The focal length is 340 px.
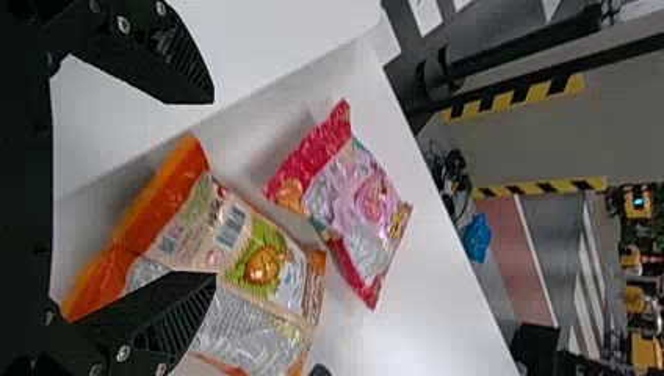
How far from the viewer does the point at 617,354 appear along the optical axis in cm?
679.6

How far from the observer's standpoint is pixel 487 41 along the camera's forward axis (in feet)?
10.423

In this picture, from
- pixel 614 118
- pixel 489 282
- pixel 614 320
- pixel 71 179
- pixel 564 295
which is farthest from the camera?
pixel 614 320

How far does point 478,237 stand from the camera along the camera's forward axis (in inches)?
93.04

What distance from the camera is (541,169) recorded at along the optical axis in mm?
2126

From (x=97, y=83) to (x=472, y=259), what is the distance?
2.485m

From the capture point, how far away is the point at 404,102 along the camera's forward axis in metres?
1.999

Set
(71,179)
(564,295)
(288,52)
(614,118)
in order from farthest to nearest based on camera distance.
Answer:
(564,295) > (614,118) > (288,52) > (71,179)

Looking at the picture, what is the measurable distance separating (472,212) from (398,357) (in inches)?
83.39

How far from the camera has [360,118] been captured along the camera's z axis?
1.665 feet

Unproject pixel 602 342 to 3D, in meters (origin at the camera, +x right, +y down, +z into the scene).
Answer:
(4.758, 2.803, 6.062)

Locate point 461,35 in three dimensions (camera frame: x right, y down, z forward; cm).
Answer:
(99.0, -121.1, 270.7)

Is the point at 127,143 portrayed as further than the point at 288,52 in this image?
No

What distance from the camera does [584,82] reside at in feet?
5.884

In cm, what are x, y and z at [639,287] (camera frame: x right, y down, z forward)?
(689.9, 230.7, 770.5)

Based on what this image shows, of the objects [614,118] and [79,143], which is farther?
[614,118]

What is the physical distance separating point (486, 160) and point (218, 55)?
2290mm

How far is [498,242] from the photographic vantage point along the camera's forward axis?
2841 mm

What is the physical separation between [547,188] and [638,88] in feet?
2.327

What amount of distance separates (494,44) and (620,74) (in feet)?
5.840

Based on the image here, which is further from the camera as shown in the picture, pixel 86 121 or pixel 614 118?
pixel 614 118

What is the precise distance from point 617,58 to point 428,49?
4.520 feet

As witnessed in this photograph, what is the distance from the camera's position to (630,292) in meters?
7.758
